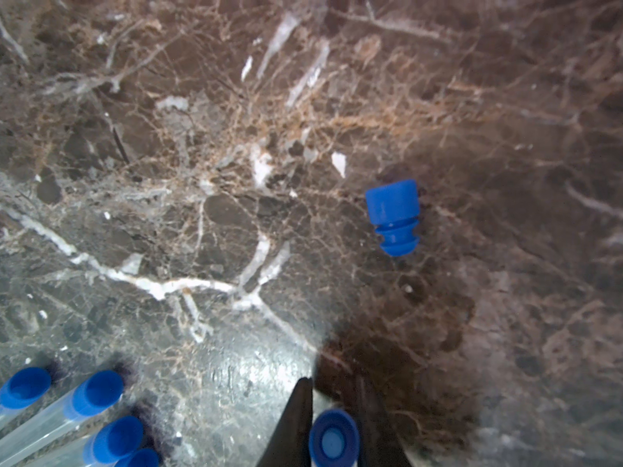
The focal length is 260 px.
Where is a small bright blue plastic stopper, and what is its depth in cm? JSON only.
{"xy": [97, 393], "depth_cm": 11.5}
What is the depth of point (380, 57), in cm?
8.8
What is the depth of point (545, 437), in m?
0.084
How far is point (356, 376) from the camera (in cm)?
9.8
